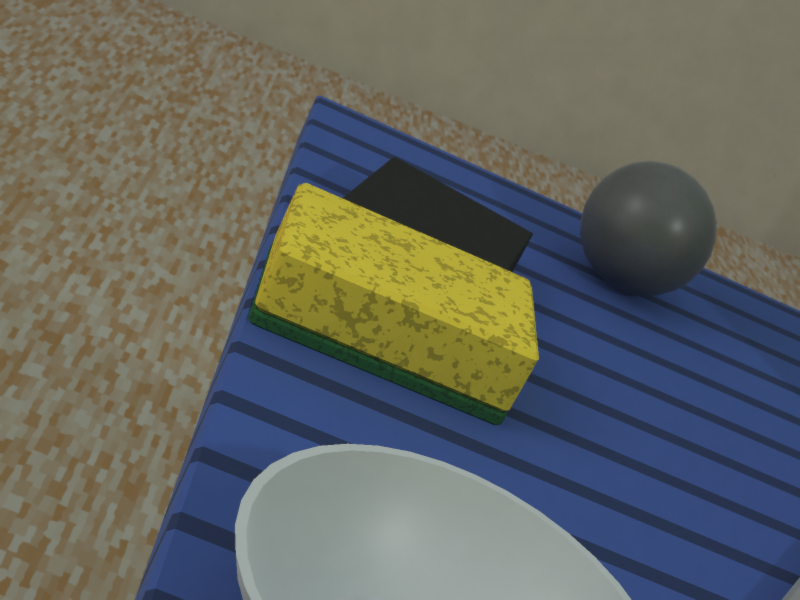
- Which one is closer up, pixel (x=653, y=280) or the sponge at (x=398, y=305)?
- The sponge at (x=398, y=305).
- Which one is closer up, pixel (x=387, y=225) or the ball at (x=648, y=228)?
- Pixel (x=387, y=225).
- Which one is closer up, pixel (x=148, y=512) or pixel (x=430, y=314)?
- Pixel (x=430, y=314).
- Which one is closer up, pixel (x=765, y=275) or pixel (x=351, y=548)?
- Pixel (x=351, y=548).
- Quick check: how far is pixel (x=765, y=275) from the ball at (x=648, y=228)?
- Approx. 257 cm.
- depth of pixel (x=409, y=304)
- Approx. 50 cm.
